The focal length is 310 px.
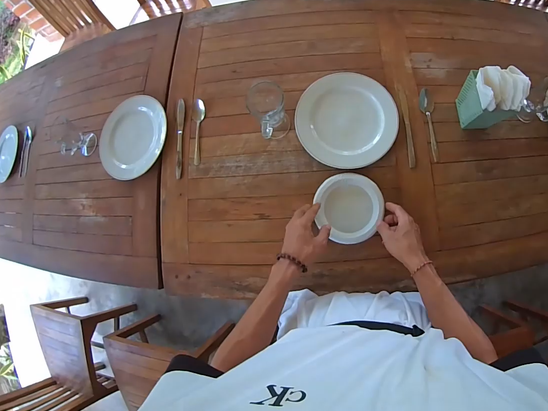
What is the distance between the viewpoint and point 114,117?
729 millimetres

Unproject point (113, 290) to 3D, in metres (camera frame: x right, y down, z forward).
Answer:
(-0.930, 0.500, 1.547)

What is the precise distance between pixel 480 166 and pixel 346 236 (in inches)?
13.90

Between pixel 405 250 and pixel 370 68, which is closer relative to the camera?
pixel 405 250

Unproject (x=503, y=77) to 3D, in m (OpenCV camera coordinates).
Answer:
(0.424, -0.233, 0.421)

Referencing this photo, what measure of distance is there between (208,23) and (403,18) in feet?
1.802

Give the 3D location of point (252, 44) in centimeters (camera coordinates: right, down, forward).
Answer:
(-6.8, -40.8, 71.5)

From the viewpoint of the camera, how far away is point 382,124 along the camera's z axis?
24.13 inches

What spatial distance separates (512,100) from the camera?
0.437m

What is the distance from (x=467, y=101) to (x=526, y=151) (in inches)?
8.79

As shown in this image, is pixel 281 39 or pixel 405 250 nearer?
pixel 405 250

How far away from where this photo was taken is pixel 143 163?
71.0cm

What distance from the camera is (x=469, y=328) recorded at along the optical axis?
0.379 metres

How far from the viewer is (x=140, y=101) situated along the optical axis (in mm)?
715

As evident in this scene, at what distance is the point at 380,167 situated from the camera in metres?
0.626

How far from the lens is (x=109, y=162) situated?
0.723 m

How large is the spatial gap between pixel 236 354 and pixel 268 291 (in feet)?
0.383

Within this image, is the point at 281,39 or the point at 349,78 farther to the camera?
the point at 281,39

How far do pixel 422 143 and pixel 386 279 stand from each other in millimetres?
312

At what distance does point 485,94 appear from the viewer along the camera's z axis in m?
0.439

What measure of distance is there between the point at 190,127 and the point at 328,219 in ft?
1.293
